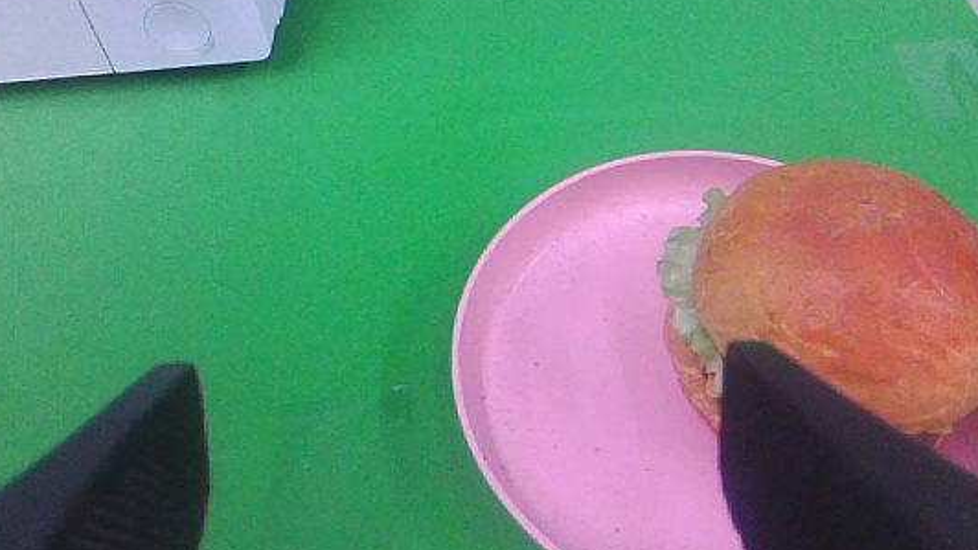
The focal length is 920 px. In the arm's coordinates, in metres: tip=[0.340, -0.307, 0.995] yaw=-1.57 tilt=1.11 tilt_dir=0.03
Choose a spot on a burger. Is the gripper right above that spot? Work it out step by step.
Burger: at (844, 284)
Going straight down, the gripper lands: below the picture
Offset right in the picture ≈ 0.121 m
Offset up in the picture ≈ 0.111 m
Picture right, in the arm's axes = (cos(yaw), sin(yaw)) = (cos(-1.57), sin(-1.57)) = (0.001, -1.000)
Picture up, in the arm's axes = (-sin(yaw), cos(yaw)) = (1.000, 0.001)
Move = offset right * picture right + offset up * picture up = 0.121 * (0.001, -1.000) + 0.111 * (1.000, 0.001) = (0.111, -0.121) m
New position = tip + move = (0.340, -0.307) + (0.111, -0.121) = (0.451, -0.428) m
Length of the move = sqrt(0.111^2 + (-0.121)^2) = 0.164 m
Lined up (within 0.02 m)? 0.164 >= 0.02, so no
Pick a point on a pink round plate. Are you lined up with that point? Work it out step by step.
Pink round plate: at (568, 355)
Going straight down, the gripper lands: below the picture
Offset right in the picture ≈ 0.047 m
Offset up in the picture ≈ 0.151 m
Picture right, in the arm's axes = (cos(yaw), sin(yaw)) = (cos(-1.57), sin(-1.57)) = (0.001, -1.000)
Picture up, in the arm's axes = (-sin(yaw), cos(yaw)) = (1.000, 0.001)
Move = offset right * picture right + offset up * picture up = 0.047 * (0.001, -1.000) + 0.151 * (1.000, 0.001) = (0.151, -0.047) m
New position = tip + move = (0.340, -0.307) + (0.151, -0.047) = (0.491, -0.354) m
Length of the move = sqrt(0.151^2 + (-0.047)^2) = 0.158 m
Lined up (within 0.02 m)? 0.158 >= 0.02, so no
